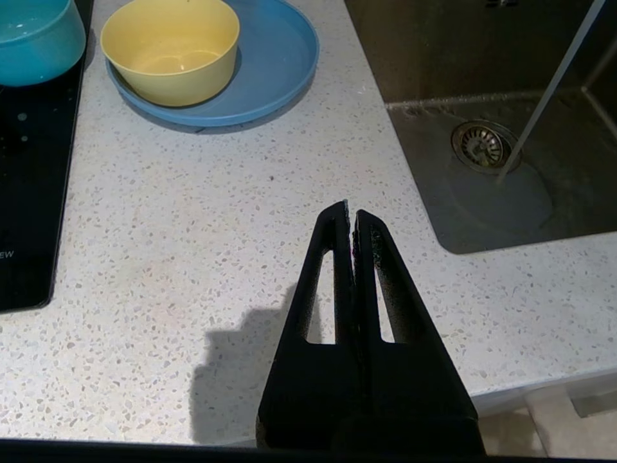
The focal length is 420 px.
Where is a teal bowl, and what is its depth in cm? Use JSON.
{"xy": [15, 39], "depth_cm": 32.8}
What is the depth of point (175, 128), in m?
0.363
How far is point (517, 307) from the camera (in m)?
0.296
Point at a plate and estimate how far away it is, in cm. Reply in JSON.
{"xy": [277, 45], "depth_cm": 41.4}
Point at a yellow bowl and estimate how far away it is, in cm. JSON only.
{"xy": [166, 37], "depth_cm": 39.8}
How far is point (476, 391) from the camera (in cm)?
26.2
